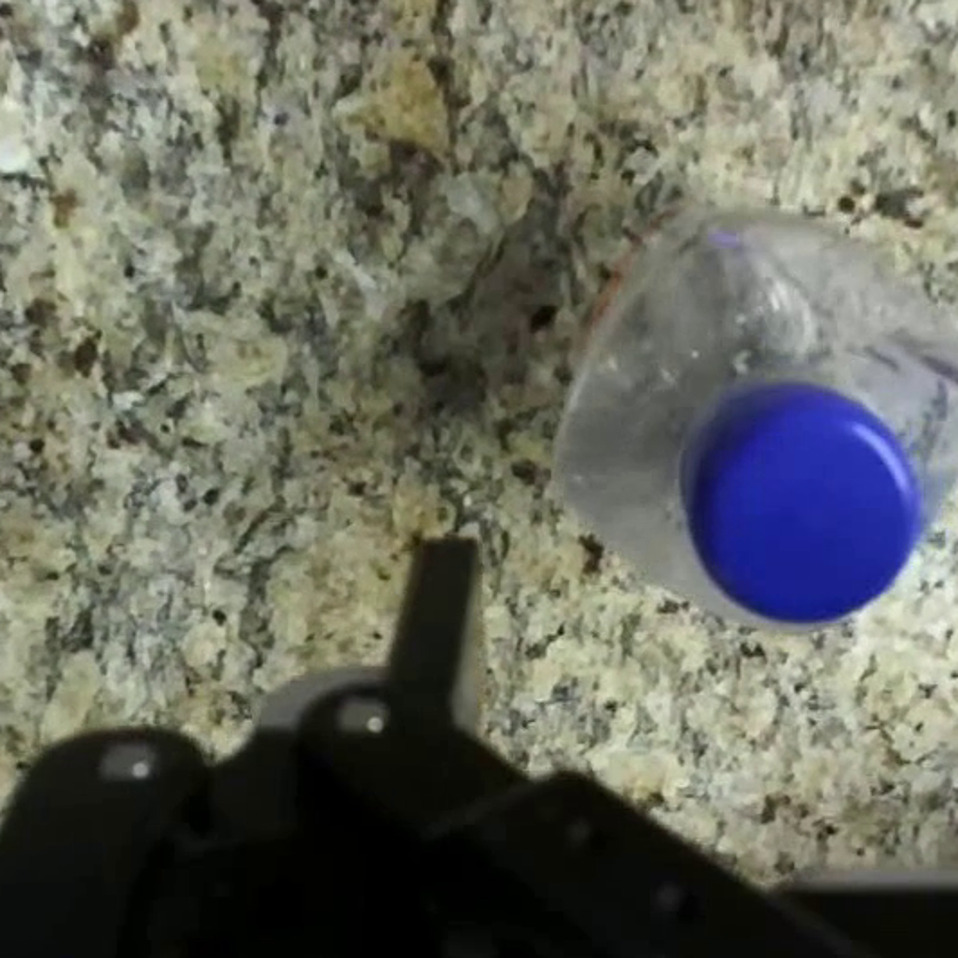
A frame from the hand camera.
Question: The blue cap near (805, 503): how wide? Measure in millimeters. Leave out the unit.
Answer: 31

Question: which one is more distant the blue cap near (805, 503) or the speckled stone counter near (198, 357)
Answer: speckled stone counter

